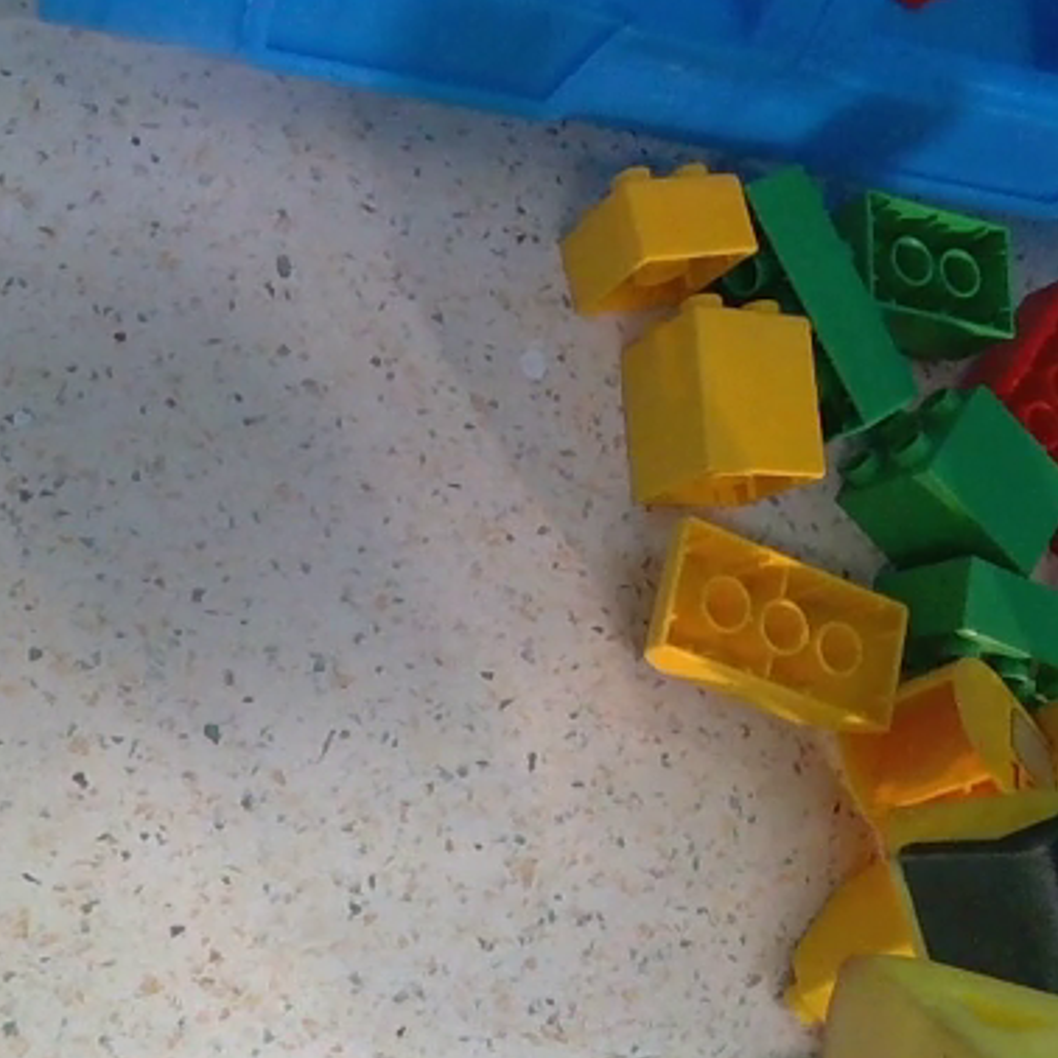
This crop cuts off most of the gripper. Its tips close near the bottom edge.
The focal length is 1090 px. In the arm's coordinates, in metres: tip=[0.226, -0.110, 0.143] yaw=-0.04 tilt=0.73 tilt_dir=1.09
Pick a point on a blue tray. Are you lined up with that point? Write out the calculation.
Blue tray: at (600, 54)
Where the gripper would land if it went straight down: (155, 891)
Offset right in the picture ~ 0.078 m
Offset up in the picture ~ 0.171 m
Picture right, in the arm's axes = (cos(yaw), sin(yaw)) = (cos(-0.04), sin(-0.04)) = (0.999, -0.040)
Picture up, in the arm's axes = (-sin(yaw), cos(yaw)) = (0.040, 0.999)
Move = offset right * picture right + offset up * picture up = 0.078 * (0.999, -0.040) + 0.171 * (0.040, 0.999) = (0.085, 0.168) m
Target = tip + move = (0.226, -0.110) + (0.085, 0.168) = (0.311, 0.058) m
Length of the move = sqrt(0.085**2 + 0.168**2) = 0.188 m
Lined up (within 0.02 m)? 0.188 >= 0.02, so no
